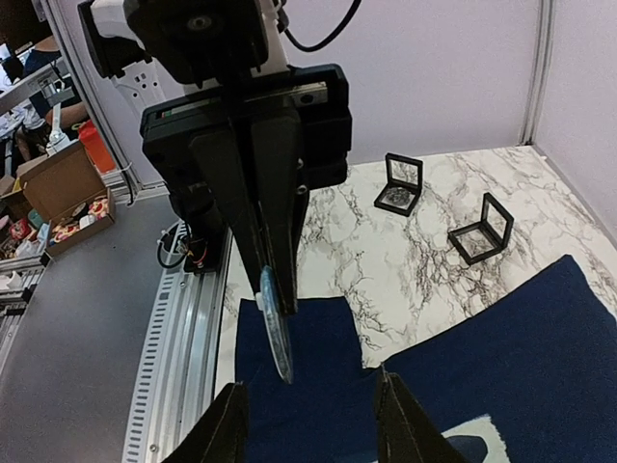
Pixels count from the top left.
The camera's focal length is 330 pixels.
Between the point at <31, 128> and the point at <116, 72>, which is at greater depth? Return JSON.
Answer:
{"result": "point at <31, 128>"}
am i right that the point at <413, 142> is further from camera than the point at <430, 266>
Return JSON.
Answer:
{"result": true}
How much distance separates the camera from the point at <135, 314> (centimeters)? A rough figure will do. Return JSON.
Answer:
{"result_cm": 51}
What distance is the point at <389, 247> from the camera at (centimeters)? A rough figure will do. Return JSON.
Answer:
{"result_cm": 52}
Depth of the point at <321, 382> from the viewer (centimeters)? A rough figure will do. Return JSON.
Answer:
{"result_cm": 38}
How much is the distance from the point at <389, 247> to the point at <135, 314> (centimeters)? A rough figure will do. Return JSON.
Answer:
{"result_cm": 44}
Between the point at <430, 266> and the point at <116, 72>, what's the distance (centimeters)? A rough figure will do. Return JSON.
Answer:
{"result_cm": 54}
